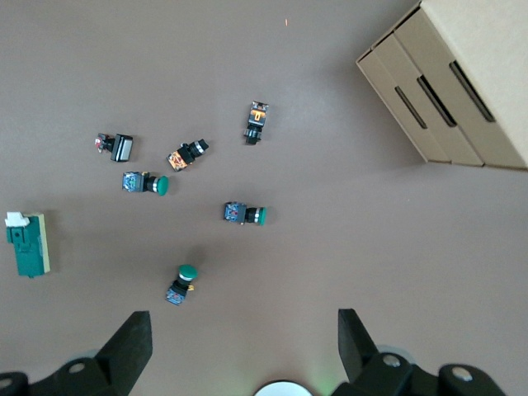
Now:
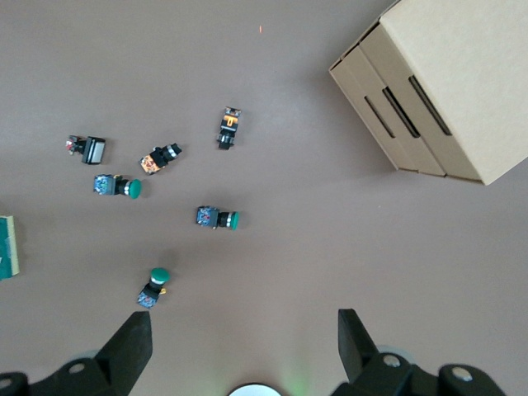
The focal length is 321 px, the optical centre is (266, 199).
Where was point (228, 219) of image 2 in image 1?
[256, 214]
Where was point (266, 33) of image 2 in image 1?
[292, 26]
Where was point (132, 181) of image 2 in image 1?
[160, 178]
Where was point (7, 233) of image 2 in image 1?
[39, 231]
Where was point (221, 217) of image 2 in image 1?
[249, 213]
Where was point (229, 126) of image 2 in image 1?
[257, 121]
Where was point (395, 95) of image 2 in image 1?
[431, 83]
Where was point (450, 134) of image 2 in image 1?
[493, 121]
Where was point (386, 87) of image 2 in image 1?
[421, 76]
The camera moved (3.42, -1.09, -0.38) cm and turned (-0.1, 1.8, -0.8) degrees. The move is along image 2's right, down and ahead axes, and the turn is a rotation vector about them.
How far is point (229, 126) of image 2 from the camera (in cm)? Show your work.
Match in image 1: (257, 121)
Lens distortion: small
Without the rotation = (257, 121) rotated by (0.1, -1.8, 0.8) degrees = (248, 120)
Disparity in x = 248 - 229 = 19 px
Pixels from centre = 248 - 266 = -18 px
Depth = (focal length * move right - pixels from centre * move ahead) / disparity = (321 * 3.42 - (-18) * (-0.38)) / 19 = (1097.82 - 6.84) / 19 = 1090.98 / 19 = 57.4 cm
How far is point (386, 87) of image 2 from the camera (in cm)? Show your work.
Match in image 1: (421, 76)
Lens distortion: small
Without the rotation = (421, 76) rotated by (0.1, -1.8, 0.8) degrees = (411, 79)
Disparity in x = 411 - 386 = 25 px
Pixels from centre = 411 - 266 = 145 px
Depth = (focal length * move right - pixels from centre * move ahead) / disparity = (321 * 3.42 - 145 * (-0.38)) / 25 = (1097.82 - (-55.1)) / 25 = 1152.92 / 25 = 46.1 cm
